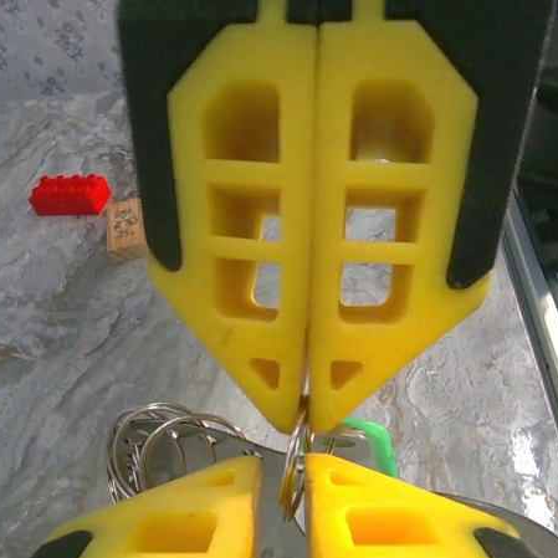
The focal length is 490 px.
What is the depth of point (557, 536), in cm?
21.8
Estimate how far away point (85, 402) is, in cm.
30.6
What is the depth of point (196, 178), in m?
0.067
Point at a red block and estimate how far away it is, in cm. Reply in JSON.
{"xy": [62, 195], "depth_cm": 42.8}
